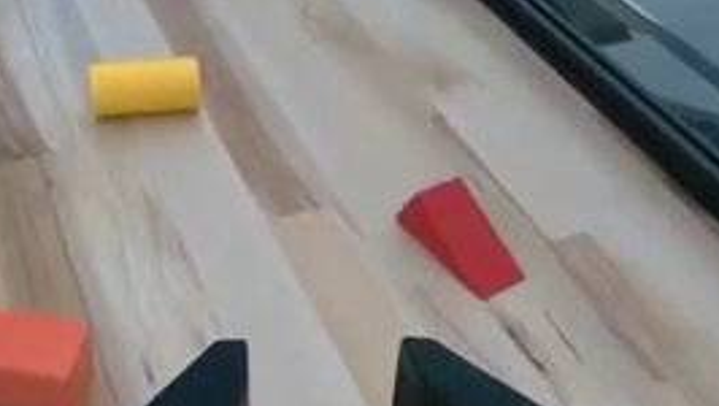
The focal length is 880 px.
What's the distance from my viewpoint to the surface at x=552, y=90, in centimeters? Looks like 56.4 cm.
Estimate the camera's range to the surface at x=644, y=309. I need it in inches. It's 16.9 in away.
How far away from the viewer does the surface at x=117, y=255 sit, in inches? Close to 16.1 in.
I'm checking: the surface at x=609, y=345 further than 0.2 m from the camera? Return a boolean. True
